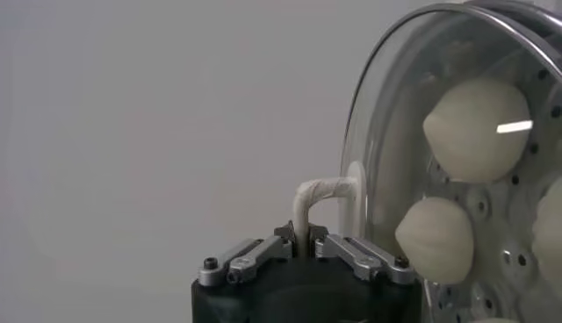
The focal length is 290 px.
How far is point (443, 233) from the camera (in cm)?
23.4
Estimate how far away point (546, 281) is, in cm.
17.2
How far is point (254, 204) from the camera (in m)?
0.528
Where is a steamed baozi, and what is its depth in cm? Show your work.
Location: (475, 128)
Opposite edges: (458, 84), (504, 175)
Apparent span = √((504 - 458)² + (175 - 84)²) = 102 px
True span ≈ 7.1 cm
Depth = focal length · true span / apparent span = 290 · 7.1 / 102 = 20.2 cm
